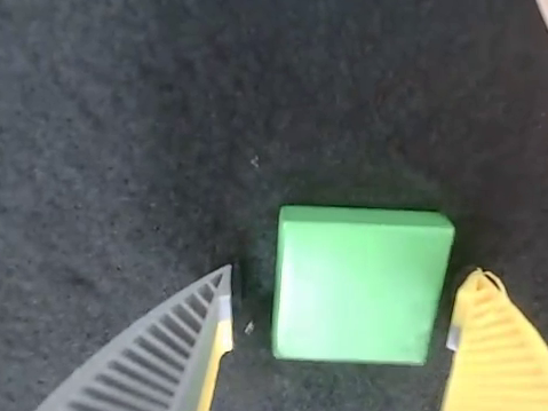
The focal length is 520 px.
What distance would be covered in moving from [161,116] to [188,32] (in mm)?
17

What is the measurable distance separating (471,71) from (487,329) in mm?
49

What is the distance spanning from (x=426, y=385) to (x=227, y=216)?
6.7cm

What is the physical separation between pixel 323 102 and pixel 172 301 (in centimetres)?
4.9

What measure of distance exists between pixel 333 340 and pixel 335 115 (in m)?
0.049

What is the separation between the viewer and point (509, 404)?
85mm

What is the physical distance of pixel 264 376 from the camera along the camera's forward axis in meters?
0.130

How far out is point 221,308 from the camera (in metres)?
0.108

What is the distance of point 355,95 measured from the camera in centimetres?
10.1

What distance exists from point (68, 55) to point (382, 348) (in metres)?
0.089

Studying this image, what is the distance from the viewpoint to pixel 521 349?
3.82 inches

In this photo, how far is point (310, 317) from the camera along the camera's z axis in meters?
0.112

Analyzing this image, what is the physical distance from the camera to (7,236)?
11.5 cm

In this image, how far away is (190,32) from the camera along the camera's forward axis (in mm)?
96

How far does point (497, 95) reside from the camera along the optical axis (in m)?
0.101

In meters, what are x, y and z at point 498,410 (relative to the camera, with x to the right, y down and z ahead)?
(0.036, 0.033, 0.084)

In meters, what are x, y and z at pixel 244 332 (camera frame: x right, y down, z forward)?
(-0.007, 0.030, 0.125)

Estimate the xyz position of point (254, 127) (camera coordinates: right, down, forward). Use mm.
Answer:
(-4, -16, 104)
